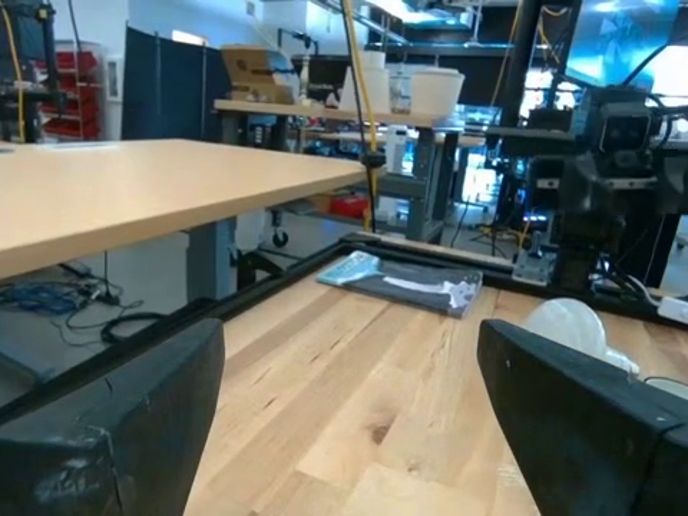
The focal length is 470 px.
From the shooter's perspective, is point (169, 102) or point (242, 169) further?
point (169, 102)

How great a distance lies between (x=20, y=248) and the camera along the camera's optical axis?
407mm

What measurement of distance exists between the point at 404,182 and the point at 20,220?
1.749m

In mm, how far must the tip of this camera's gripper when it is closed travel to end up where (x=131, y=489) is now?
60

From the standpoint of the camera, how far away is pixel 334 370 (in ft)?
1.527

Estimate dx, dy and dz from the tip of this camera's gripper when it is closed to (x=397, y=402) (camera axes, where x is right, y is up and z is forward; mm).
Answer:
(45, -112, 317)

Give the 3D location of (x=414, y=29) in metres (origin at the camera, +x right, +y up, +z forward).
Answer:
(0.665, 2.170, 4.455)

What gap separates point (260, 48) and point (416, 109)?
2.858 ft

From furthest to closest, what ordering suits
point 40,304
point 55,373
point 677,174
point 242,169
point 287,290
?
point 40,304 > point 55,373 > point 242,169 > point 287,290 > point 677,174

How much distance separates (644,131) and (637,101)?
6.1cm

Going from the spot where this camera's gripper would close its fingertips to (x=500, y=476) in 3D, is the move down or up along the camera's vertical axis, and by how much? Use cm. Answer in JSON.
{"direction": "down", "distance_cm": 14.4}

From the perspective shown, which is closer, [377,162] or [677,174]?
[677,174]

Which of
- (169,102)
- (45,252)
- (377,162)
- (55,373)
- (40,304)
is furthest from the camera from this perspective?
(169,102)

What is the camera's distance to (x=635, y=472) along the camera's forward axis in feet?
0.215

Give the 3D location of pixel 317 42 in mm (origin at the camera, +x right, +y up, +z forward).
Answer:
(-292, 2310, 4967)

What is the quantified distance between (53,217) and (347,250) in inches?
17.83

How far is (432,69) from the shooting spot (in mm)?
2040

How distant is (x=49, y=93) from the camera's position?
84.93 inches

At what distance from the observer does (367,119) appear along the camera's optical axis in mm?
1110

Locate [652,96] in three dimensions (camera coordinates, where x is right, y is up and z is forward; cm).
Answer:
(35.7, 18.7, 55.9)

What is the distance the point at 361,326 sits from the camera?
56.6 cm

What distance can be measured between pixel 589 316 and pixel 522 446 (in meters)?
0.397

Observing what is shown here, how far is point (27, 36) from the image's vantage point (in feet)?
6.906

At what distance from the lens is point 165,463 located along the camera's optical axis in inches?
2.82

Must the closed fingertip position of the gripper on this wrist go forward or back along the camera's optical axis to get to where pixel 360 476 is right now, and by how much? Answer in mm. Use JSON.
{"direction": "forward", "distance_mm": 225}

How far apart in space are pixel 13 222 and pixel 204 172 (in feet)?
1.382

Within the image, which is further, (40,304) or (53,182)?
(40,304)
